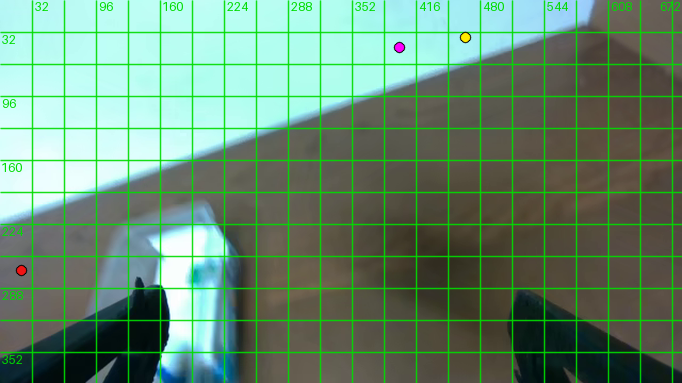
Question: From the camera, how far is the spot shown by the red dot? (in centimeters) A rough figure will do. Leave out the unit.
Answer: 58

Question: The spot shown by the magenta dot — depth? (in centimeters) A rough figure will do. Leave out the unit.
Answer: 59

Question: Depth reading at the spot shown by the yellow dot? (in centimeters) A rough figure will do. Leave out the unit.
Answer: 60

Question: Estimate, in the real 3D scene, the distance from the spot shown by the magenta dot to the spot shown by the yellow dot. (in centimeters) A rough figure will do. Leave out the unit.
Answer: 12

